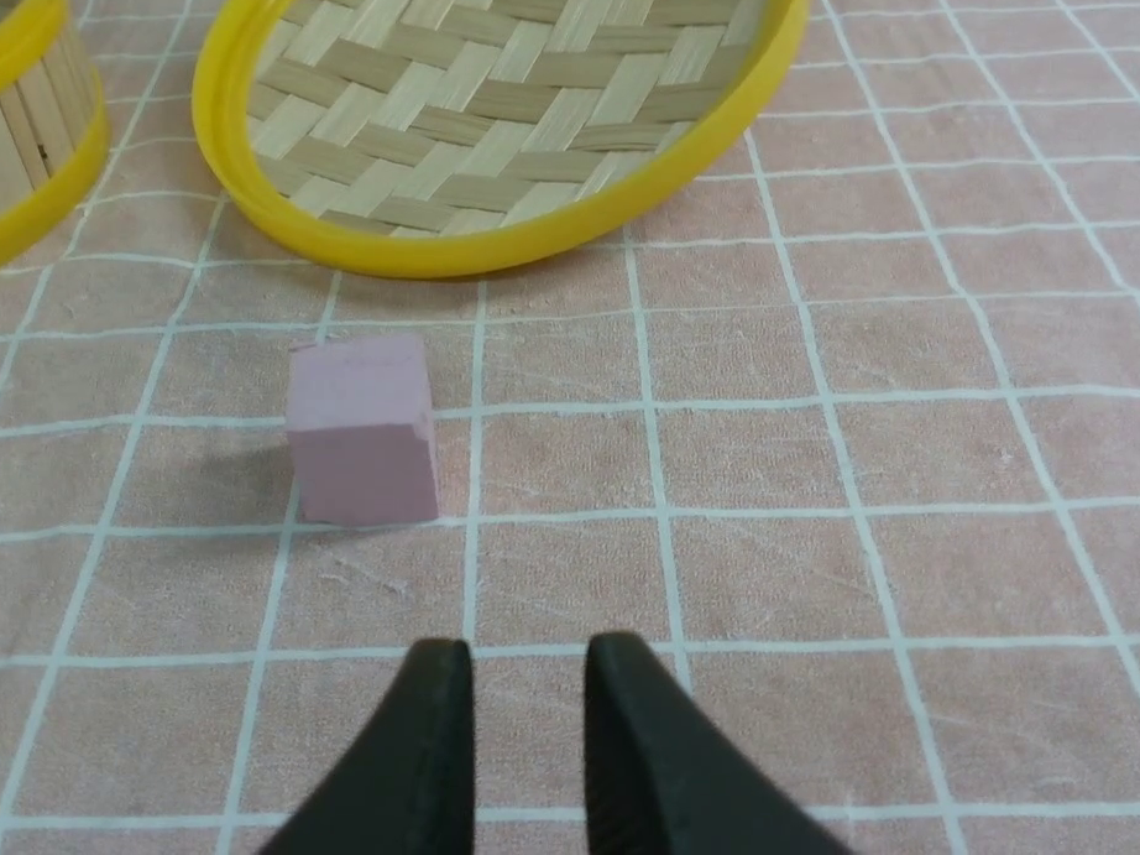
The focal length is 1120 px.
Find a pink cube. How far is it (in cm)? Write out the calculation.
Pixel: (362, 444)
Endpoints: (352, 340), (368, 525)
Apparent size = sqrt((368 - 352)^2 + (525 - 340)^2) = 186 px
Real size ≈ 4.8 cm
Depth = focal length * real size / apparent size = 1120 * 4.8 / 186 = 28.9 cm
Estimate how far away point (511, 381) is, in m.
0.327
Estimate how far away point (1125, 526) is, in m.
0.272
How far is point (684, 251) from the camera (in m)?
0.367
